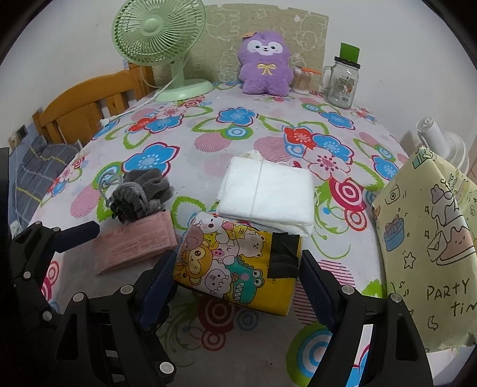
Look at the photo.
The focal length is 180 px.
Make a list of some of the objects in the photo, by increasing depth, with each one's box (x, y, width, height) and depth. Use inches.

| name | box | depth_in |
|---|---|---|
| pink packet | [94, 211, 83, 63] | 5.7 |
| white folded cloth | [217, 157, 98, 79] | 6.1 |
| purple plush toy | [238, 31, 56, 65] | 13.4 |
| glass mason jar mug | [320, 57, 40, 52] | 13.7 |
| cotton swab container | [291, 66, 30, 28] | 16.0 |

